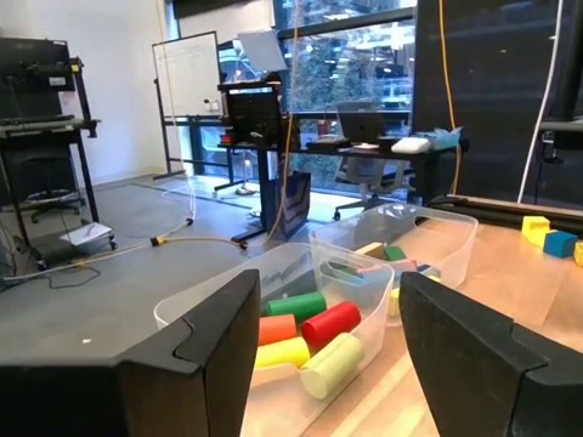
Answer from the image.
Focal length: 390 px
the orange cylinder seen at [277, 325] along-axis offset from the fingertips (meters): 0.225
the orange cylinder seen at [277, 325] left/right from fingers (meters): left by 0.018
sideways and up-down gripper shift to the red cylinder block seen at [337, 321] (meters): right by 0.040, then down by 0.167
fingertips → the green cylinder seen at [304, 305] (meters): 0.308
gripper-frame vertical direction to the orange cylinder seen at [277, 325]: down
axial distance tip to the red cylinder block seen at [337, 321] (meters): 0.234
